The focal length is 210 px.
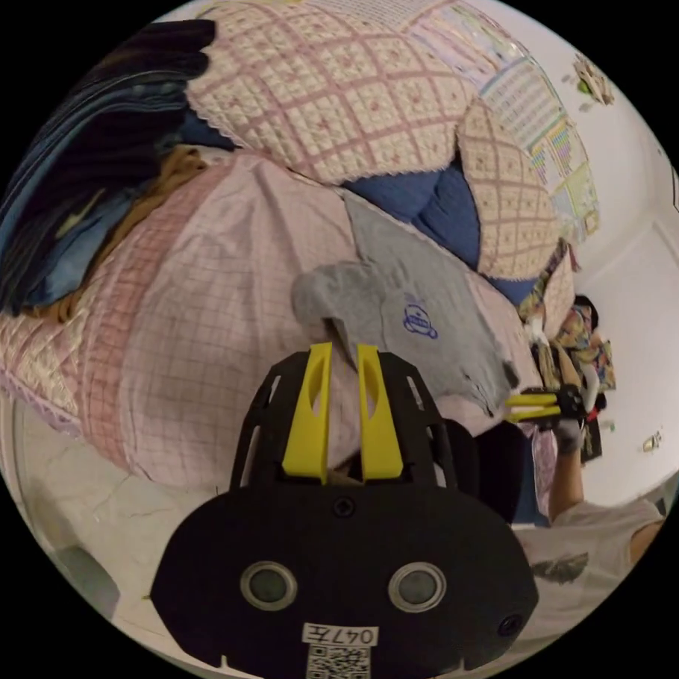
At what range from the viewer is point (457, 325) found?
0.74 m

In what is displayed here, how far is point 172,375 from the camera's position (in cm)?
25.5

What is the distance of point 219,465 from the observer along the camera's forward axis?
0.24m

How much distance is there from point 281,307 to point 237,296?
0.286 ft

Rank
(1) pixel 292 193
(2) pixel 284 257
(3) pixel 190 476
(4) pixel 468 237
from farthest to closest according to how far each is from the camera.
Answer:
(4) pixel 468 237, (1) pixel 292 193, (2) pixel 284 257, (3) pixel 190 476

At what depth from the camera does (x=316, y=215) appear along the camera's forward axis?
0.60 m

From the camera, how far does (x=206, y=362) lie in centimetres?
29.0

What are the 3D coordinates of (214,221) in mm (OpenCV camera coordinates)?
(-292, -273, 395)

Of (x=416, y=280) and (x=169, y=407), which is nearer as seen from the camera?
(x=169, y=407)

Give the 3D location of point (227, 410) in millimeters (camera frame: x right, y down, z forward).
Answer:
(-170, 105, 280)

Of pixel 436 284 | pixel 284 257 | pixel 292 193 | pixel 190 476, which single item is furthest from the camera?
pixel 436 284

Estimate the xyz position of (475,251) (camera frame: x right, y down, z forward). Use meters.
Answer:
(0.877, -0.578, 1.117)

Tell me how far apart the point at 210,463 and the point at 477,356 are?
90.8 cm

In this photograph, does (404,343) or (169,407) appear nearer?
(169,407)

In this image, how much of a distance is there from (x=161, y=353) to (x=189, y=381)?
65mm

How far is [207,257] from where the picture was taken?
1.164 ft

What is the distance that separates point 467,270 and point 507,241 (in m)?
0.39

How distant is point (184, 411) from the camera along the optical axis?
0.25 m

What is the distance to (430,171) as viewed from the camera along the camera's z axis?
2.564 feet

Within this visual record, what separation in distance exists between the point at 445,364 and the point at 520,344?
4.160 ft

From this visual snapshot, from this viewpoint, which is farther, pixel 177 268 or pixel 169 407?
pixel 177 268

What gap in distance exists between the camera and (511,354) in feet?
3.37

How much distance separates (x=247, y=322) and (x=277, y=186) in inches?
20.54
